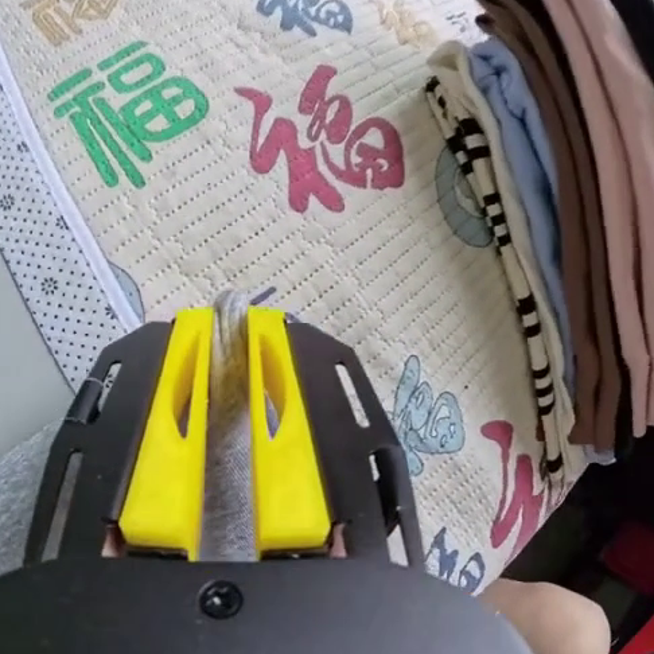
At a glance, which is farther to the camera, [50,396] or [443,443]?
[443,443]

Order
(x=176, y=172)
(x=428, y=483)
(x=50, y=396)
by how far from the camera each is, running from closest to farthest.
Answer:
1. (x=50, y=396)
2. (x=176, y=172)
3. (x=428, y=483)

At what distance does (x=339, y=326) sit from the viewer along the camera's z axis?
240 millimetres

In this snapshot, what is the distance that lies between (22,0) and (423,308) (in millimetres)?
407

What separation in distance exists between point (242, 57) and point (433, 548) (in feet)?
1.26

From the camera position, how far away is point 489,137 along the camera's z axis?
0.868 feet

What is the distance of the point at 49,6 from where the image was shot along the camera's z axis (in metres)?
0.17

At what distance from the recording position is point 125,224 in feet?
0.62

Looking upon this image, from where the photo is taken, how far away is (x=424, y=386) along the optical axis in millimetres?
264

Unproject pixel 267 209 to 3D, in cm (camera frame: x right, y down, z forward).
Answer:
(-3.6, -7.3, 22.7)

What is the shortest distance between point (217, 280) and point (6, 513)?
7.11 inches

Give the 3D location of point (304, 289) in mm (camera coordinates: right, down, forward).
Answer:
(-13, -23, 232)

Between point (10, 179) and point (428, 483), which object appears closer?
point (10, 179)

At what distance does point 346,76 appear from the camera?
0.26 m

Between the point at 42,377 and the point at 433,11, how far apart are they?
0.48m

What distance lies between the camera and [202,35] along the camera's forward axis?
21.8 centimetres

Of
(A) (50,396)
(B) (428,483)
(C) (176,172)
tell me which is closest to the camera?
(A) (50,396)

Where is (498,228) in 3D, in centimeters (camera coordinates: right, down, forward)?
(14.3, -7.7, 29.3)

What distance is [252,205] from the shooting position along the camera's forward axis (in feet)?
0.73

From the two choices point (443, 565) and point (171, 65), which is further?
point (443, 565)

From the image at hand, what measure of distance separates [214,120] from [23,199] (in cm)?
13.3

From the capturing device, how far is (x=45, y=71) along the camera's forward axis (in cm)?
17.1

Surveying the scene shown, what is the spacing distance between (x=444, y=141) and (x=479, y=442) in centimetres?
23.8
